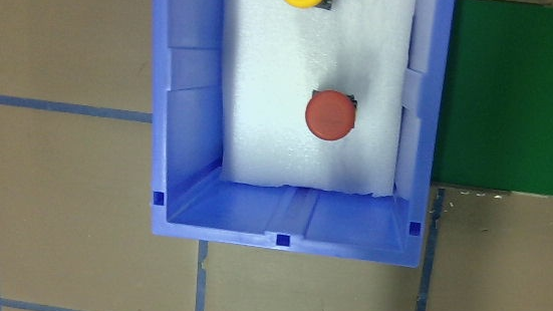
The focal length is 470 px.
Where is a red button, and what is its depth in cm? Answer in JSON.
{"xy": [331, 111], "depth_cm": 34.4}
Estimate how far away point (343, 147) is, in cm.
42.9
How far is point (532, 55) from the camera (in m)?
0.36
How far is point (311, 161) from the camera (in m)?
0.43
